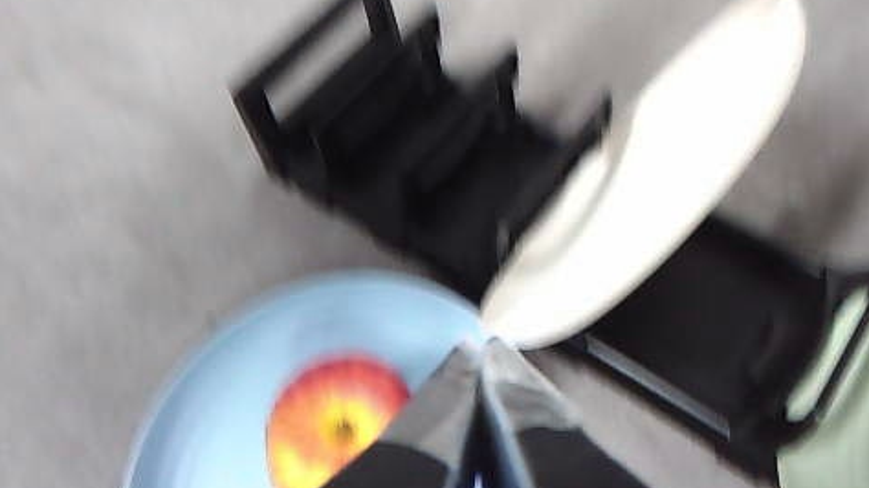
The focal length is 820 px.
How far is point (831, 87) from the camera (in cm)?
51.1
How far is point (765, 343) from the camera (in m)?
0.413
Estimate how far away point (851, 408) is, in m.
0.387
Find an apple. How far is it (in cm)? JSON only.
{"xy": [345, 399], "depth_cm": 35.9}
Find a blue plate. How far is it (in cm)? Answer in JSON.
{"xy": [198, 455], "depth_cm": 40.2}
